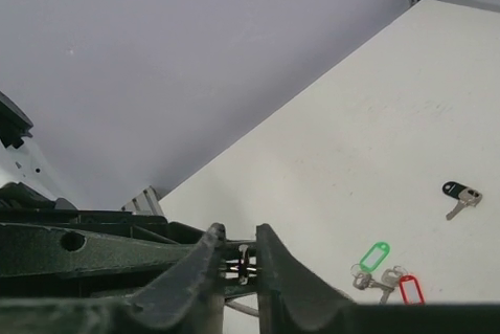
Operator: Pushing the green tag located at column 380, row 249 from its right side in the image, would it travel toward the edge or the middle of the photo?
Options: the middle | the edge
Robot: the middle
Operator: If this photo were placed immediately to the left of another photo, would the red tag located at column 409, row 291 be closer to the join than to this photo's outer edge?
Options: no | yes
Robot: yes
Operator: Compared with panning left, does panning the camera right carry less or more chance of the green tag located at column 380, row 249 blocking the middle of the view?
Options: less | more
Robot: more
